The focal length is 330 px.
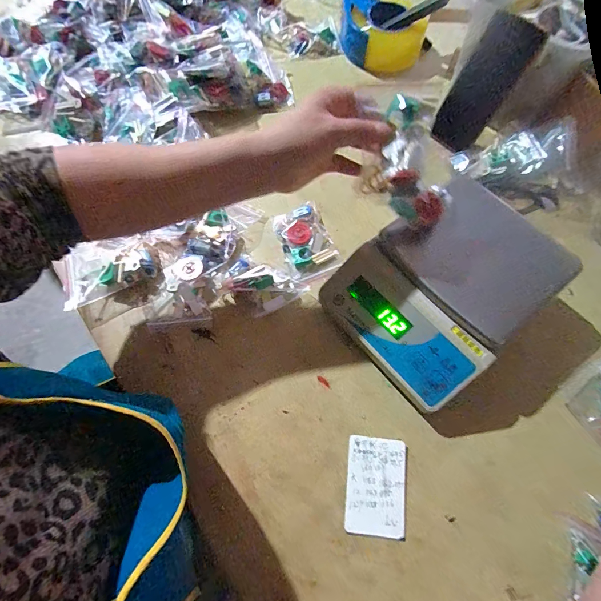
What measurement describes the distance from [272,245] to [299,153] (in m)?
0.162

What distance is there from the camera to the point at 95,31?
1.828 feet

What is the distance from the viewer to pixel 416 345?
0.358 metres

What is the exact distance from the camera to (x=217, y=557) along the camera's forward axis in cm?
33.3

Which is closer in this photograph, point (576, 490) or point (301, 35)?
point (576, 490)

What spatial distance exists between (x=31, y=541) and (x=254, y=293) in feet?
0.932

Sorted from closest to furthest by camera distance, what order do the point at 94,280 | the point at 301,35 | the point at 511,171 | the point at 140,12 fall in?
1. the point at 94,280
2. the point at 511,171
3. the point at 140,12
4. the point at 301,35

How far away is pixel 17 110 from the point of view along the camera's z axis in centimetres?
56.4

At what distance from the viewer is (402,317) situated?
0.373 metres

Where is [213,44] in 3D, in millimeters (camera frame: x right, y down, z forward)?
(-135, -399, 526)

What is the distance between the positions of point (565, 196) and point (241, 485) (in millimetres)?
588

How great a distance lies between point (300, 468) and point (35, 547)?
22.7 cm

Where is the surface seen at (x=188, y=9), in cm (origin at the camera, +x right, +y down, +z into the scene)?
(-19.5, -50.9, 59.0)

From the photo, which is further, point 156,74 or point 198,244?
point 156,74

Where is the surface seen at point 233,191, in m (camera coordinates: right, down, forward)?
(-0.068, -0.111, 0.339)

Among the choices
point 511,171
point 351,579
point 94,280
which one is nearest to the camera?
point 351,579

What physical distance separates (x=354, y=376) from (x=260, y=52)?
0.573 meters

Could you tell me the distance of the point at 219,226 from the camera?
449 millimetres

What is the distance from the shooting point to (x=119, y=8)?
54.2 cm

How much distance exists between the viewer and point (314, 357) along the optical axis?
0.398m

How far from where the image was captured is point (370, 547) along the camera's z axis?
0.323 m

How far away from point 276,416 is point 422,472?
0.546 ft

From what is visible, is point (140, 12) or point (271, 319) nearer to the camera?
point (271, 319)
